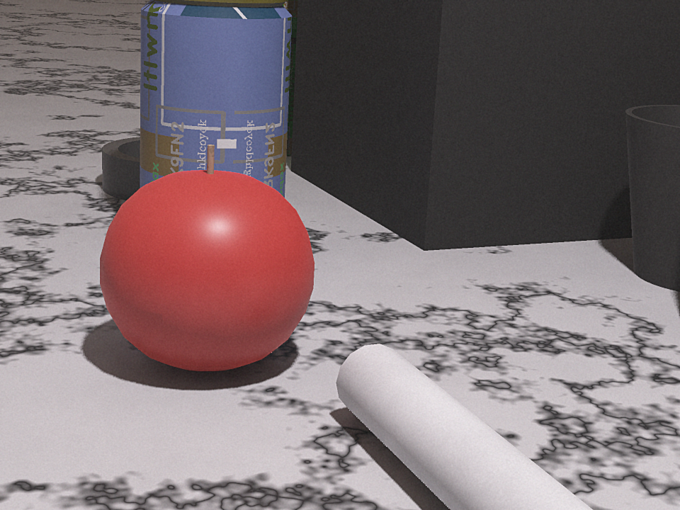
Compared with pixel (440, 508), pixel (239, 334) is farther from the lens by 2.5 inches.
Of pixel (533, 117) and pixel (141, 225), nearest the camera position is pixel (141, 225).
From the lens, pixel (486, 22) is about 22.7 inches away.
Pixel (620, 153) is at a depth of 24.8 inches.
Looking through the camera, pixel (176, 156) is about 21.9 inches away.
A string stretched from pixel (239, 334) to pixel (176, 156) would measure 7.3 inches.
